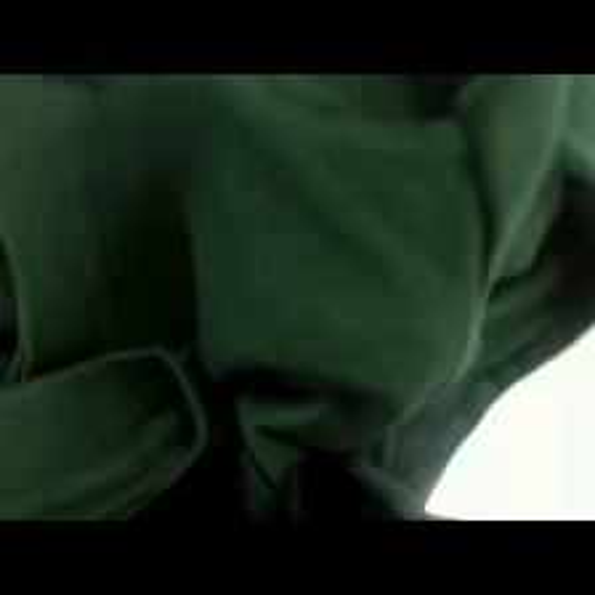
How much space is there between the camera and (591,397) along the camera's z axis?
0.683 ft

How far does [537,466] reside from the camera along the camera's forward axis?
216mm

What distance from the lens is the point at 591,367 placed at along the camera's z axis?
0.671ft
